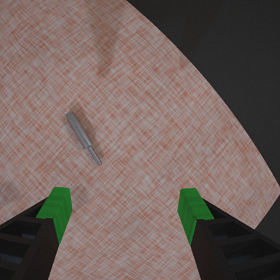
Can you estimate how far the plug at column 82, row 134 is from pixel column 60, row 250? Report lengths in centimetres. Roughly is fine. ~11 centimetres
What's the camera depth reading for the plug at column 82, row 134? Report lengths in centimetres. Roughly is fine. ~16 centimetres
Estimate depth: pixel column 144, row 10. Report lengths in centimetres. Roughly is fine. ~17 centimetres
Can you measure pixel column 142, row 265 to pixel column 69, row 62? Report lengths in centimetres. Roughly is fine. ~21 centimetres
distance pixel column 115, row 134 and pixel column 144, row 10
Report lengths in centimetres. Roughly is fine. ~13 centimetres
Let me know the depth of pixel column 69, row 62. Report lengths in centimetres. Roughly is fine. ~16 centimetres
